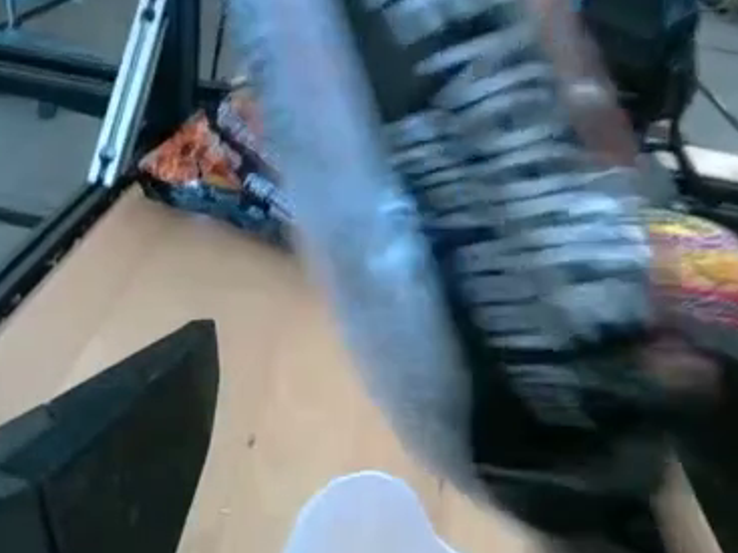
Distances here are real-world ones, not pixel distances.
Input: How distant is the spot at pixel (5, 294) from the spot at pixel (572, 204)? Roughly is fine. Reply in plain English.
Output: Straight-line distance, the spot at pixel (572, 204) to the spot at pixel (5, 294): 347 mm.
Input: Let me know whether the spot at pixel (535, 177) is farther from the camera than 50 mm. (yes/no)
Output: Yes.
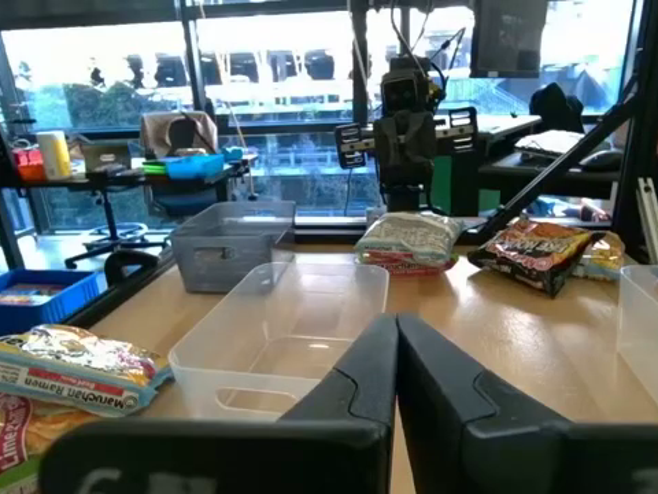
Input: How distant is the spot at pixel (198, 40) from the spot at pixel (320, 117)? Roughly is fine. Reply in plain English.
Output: Straight-line distance, the spot at pixel (320, 117) to the spot at pixel (198, 40): 1053 mm.
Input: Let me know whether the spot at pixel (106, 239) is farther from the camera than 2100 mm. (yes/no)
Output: Yes.
